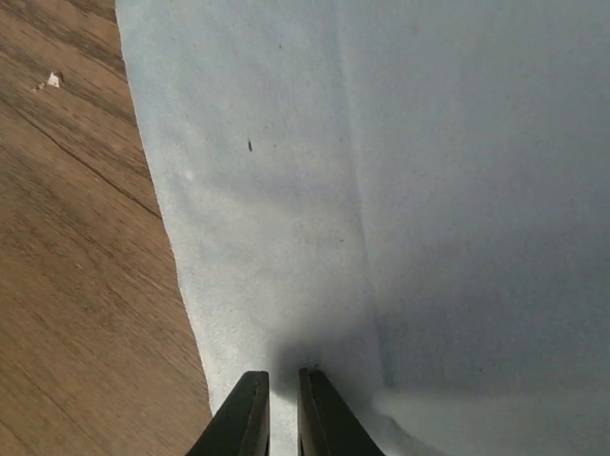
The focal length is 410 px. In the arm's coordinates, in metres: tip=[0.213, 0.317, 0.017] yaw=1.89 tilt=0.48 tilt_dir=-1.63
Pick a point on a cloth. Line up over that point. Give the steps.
Cloth: pixel (361, 155)
Spot straight below the gripper: (289, 385)
Error right in the picture ≈ 0.015 m
Error up in the picture ≈ 0.055 m
Picture right, in the arm's axes = (cos(yaw), sin(yaw)) = (cos(1.89), sin(1.89)) = (-0.314, 0.949)
Picture up, in the arm's axes = (-sin(yaw), cos(yaw)) = (-0.949, -0.314)
Move = error right × picture right + error up × picture up = 0.015 × (-0.314, 0.949) + 0.055 × (-0.949, -0.314) = (-0.057, -0.003) m
Goal = tip + move = (0.213, 0.317) + (-0.057, -0.003) = (0.156, 0.314) m
Length of the move = √((-0.057)² + (-0.003)²) = 0.057 m
Lined up to begin with (within 0.02 m)? 0.057 ≥ 0.02, so no
